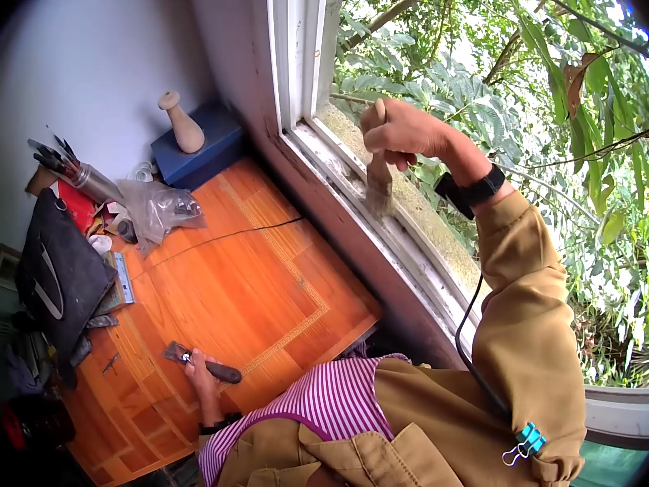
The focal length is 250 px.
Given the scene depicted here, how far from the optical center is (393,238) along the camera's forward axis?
37.9cm

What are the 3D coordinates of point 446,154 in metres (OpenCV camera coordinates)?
(0.132, -0.096, 0.235)

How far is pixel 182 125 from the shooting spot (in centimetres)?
37.3

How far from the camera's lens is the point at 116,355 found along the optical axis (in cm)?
43.1

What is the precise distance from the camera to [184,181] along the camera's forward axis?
0.485 meters

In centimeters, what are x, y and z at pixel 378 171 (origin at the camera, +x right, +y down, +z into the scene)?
(7.3, -9.8, 32.6)

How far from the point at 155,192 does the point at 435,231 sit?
1.932ft

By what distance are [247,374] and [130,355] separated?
0.318 meters

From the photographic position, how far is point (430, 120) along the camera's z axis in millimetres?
231

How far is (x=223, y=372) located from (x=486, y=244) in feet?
1.607

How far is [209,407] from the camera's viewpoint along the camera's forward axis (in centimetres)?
35.5

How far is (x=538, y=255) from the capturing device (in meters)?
0.196

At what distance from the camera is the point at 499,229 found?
226 mm

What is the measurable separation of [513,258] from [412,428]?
208mm

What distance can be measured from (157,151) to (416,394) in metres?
0.631

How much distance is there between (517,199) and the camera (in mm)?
211

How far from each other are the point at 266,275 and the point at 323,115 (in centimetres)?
35.7

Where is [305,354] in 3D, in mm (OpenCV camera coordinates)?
(-38, 226, 473)
